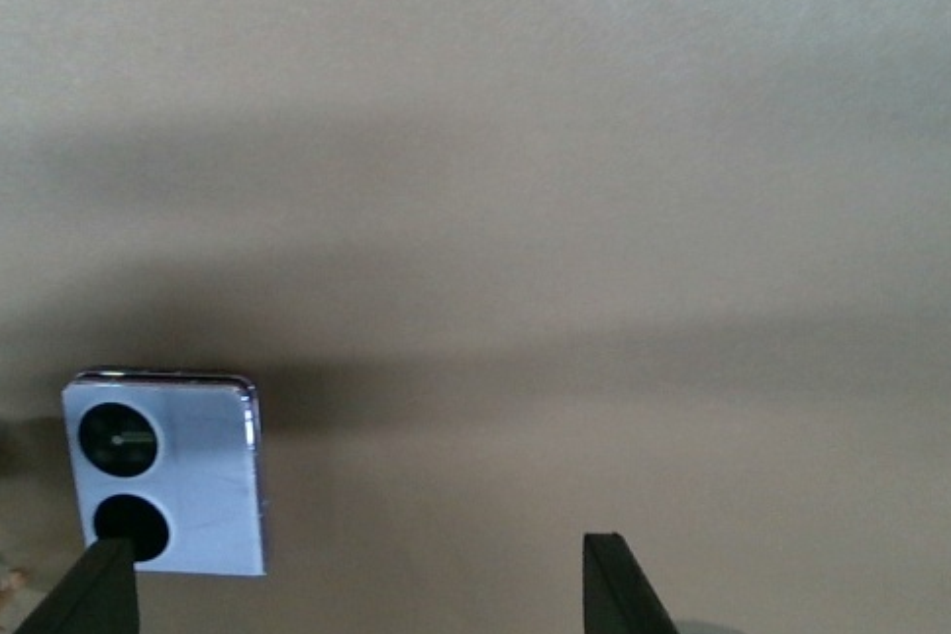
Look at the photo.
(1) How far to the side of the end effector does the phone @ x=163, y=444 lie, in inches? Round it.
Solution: Left by 3 inches
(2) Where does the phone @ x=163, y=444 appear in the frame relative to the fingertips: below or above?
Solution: Above
